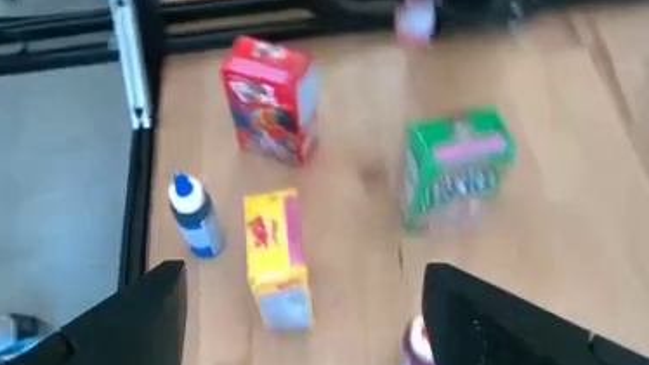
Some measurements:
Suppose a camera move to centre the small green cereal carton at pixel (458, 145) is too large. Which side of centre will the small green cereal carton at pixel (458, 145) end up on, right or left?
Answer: left
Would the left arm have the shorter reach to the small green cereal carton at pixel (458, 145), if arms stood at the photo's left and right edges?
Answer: no
